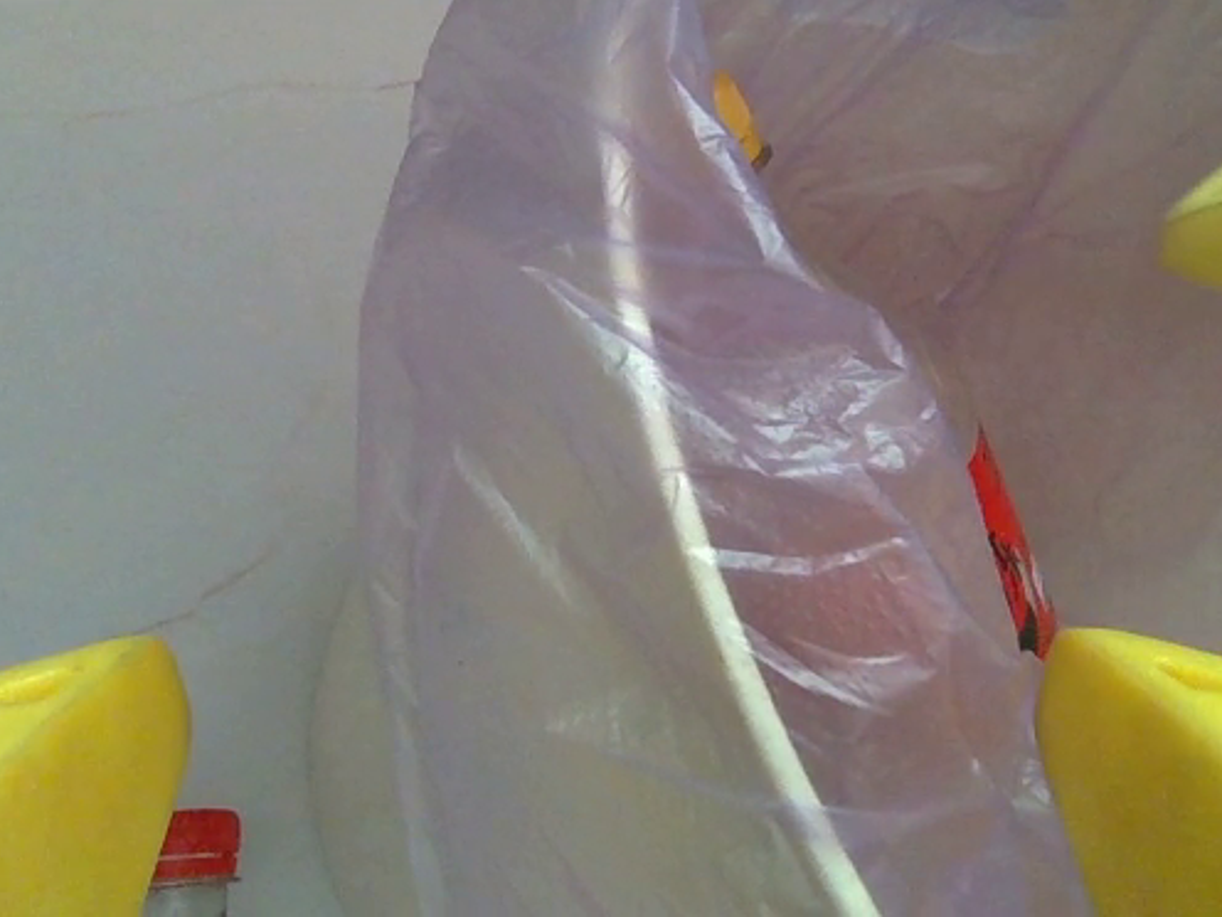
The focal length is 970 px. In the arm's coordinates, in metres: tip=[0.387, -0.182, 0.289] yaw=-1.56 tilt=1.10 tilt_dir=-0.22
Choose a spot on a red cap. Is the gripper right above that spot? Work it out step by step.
Red cap: pixel (188, 851)
Going straight down, the gripper lands at: (608, 685)
Gap right in the picture ≈ -0.026 m
Gap up in the picture ≈ 0.005 m, after correcting for the viewing angle (in raw pixels, the point is below the landing spot)
Picture right, in the arm's axes = (cos(yaw), sin(yaw)) = (cos(-1.56), sin(-1.56)) = (0.011, -1.000)
Picture up, in the arm's axes = (-sin(yaw), cos(yaw)) = (1.000, 0.011)
Move = gap right * picture right + gap up * picture up = -0.026 * (0.011, -1.000) + 0.005 * (1.000, 0.011) = (0.005, 0.026) m
New position = tip + move = (0.387, -0.182) + (0.005, 0.026) = (0.392, -0.156) m
Length of the move = sqrt(0.005^2 + 0.026^2) = 0.026 m
Lined up (within 0.02 m)? 0.026 >= 0.02, so no
